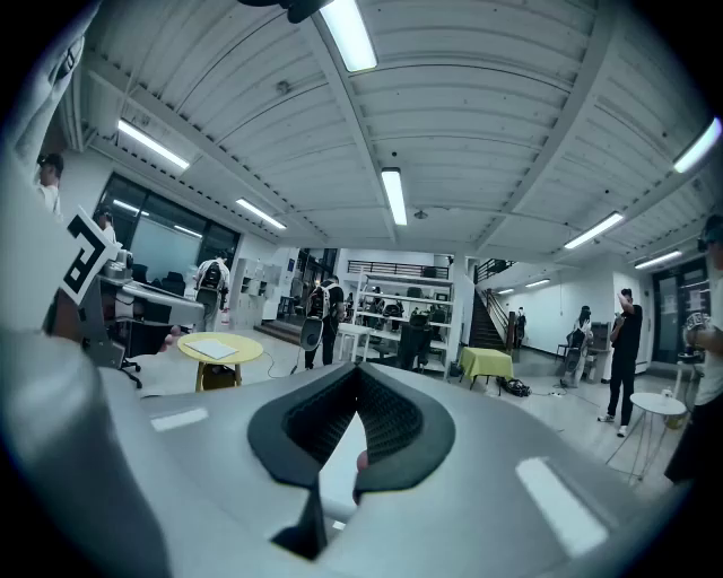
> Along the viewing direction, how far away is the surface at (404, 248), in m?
4.02
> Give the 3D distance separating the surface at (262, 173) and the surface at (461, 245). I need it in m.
4.16
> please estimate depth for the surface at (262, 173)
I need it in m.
2.18
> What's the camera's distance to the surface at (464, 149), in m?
1.38
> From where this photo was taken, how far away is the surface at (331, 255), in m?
5.48
